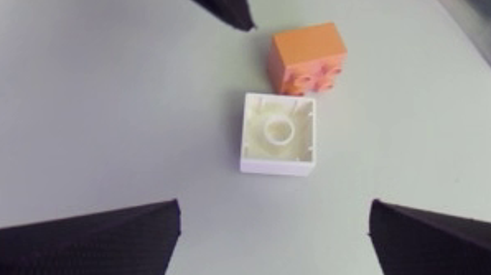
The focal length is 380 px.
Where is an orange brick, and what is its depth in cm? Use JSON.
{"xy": [307, 50], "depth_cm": 17.0}
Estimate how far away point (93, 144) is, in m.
0.172
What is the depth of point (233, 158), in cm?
17.8
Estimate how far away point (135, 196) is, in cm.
16.4
